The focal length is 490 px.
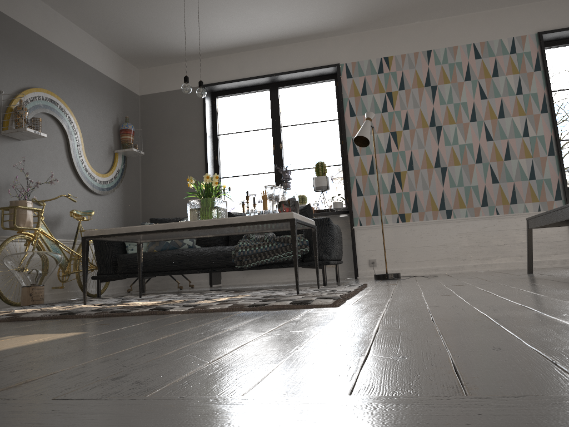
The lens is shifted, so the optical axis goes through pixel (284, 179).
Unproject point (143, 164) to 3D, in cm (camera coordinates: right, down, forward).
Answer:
(-189, -20, 657)

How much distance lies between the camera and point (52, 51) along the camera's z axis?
16.7 ft

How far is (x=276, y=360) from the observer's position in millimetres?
998

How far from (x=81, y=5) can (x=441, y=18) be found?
4071 millimetres

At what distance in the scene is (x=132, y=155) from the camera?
618cm

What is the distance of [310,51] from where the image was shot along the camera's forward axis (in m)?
6.25

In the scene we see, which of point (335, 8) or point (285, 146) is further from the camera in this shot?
point (285, 146)

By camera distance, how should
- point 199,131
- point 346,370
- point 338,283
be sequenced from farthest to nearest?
point 199,131 > point 338,283 > point 346,370

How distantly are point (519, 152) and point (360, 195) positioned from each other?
5.96ft

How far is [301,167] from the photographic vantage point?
38.2 m

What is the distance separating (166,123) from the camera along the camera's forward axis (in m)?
6.58

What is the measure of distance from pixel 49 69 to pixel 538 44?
210 inches

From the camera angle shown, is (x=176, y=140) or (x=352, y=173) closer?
(x=352, y=173)

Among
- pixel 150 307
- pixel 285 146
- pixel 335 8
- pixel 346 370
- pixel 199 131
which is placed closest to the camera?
pixel 346 370

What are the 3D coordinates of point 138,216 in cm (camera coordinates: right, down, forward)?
(-190, 48, 641)

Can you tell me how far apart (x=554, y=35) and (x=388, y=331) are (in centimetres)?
552

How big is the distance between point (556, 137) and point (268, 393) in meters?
5.57

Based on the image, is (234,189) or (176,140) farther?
(234,189)

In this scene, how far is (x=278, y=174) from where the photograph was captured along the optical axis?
20.7ft

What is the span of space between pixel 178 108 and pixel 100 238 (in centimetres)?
346

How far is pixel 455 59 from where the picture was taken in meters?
5.79

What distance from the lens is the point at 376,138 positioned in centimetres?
587

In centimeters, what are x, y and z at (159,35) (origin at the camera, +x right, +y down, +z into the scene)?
(-149, -173, 588)
